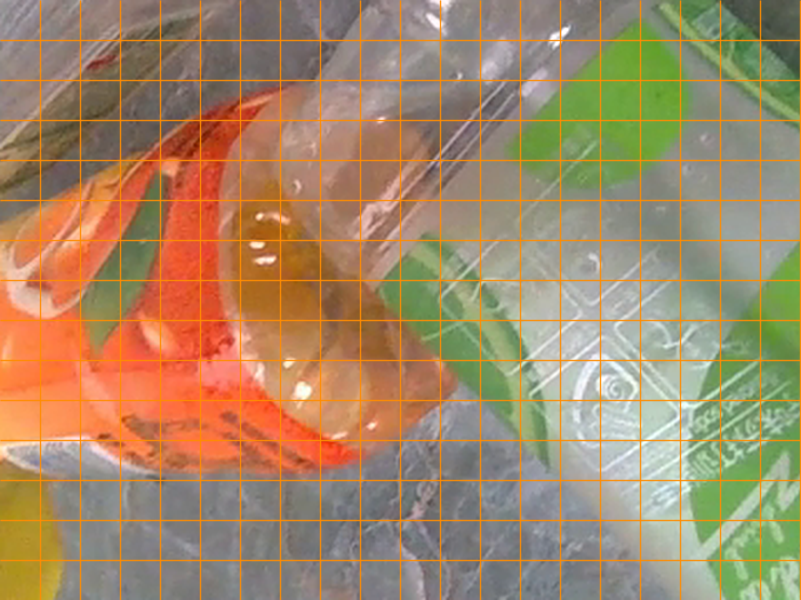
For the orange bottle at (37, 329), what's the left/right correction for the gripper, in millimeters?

left by 77

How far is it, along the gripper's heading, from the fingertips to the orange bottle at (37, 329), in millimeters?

52

